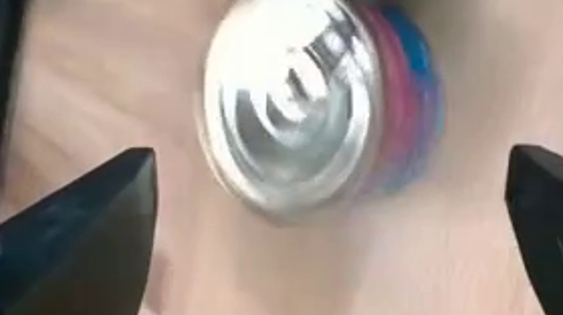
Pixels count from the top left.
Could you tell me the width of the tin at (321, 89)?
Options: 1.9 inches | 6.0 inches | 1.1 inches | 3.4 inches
3.4 inches
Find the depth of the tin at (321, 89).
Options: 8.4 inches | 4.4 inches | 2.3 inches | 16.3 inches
8.4 inches
